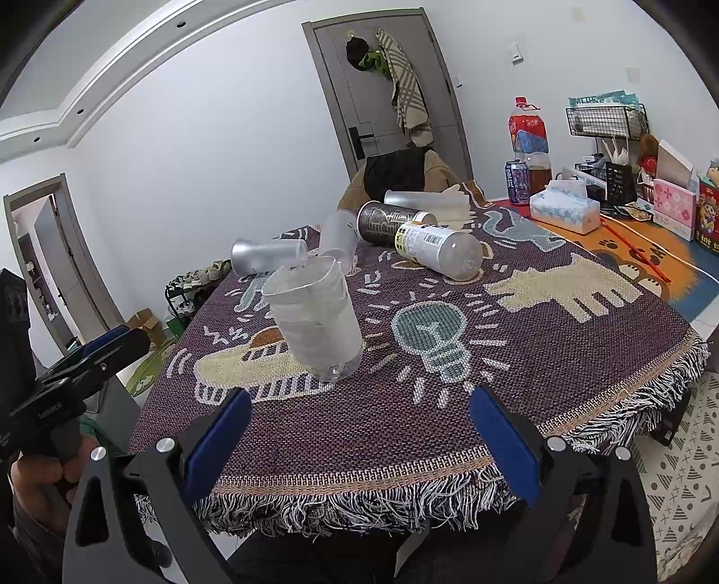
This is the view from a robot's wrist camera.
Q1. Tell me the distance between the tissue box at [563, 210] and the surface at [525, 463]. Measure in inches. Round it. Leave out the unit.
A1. 21

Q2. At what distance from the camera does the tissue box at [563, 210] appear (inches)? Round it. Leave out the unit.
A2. 16

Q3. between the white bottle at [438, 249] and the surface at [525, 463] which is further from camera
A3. white bottle at [438, 249]

